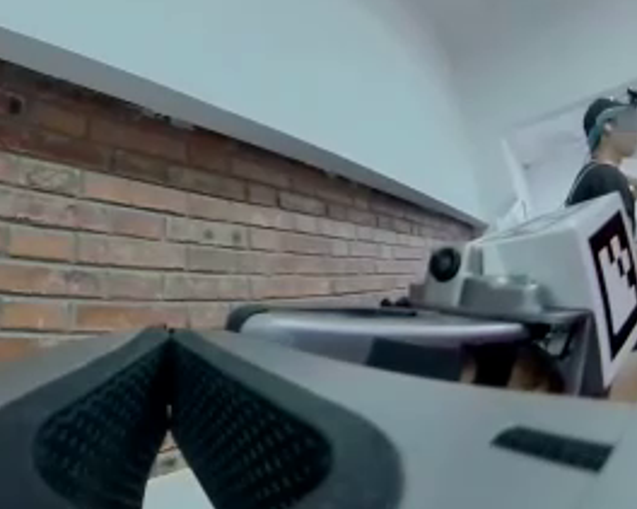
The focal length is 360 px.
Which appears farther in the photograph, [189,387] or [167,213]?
[167,213]

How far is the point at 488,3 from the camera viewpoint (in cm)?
274.5

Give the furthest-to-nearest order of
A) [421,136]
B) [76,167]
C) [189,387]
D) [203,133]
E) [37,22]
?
[421,136]
[203,133]
[76,167]
[37,22]
[189,387]

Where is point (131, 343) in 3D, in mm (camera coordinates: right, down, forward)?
(-52, 29, 99)

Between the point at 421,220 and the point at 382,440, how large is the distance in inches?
78.10

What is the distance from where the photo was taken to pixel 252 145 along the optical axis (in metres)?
0.944

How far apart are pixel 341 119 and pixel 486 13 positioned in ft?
9.056

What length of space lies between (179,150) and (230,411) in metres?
0.751

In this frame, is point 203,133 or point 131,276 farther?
point 203,133

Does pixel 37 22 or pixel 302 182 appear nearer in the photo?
pixel 37 22

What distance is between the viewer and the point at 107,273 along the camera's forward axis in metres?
0.588

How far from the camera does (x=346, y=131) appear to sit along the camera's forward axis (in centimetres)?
110.3

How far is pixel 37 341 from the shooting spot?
1.567ft

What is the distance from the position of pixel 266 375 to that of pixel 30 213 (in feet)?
1.924

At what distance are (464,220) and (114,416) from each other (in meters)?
2.636

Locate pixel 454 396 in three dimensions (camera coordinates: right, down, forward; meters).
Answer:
(0.027, 0.028, 0.077)

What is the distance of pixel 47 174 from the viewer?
48.8 centimetres

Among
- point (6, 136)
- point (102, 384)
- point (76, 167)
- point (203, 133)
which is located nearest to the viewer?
point (102, 384)

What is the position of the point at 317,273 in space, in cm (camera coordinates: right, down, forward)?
(-0.3, 5.7, 114.2)

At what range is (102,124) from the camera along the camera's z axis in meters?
0.578

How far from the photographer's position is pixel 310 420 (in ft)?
0.235

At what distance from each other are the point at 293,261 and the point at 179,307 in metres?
0.397

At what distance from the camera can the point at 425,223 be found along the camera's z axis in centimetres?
202.6
